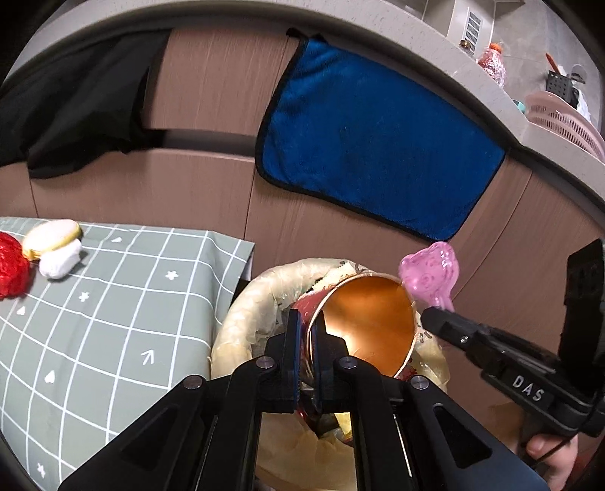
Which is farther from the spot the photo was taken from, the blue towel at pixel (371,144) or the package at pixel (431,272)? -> the blue towel
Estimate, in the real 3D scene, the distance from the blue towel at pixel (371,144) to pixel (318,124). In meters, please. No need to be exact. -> approx. 0.07 meters
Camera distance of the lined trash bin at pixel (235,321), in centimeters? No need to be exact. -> approx. 18 centimeters
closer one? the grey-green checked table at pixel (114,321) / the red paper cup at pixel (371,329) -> the red paper cup
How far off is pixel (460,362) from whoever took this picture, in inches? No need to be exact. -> approx. 13 inches
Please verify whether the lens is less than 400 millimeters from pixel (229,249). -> yes
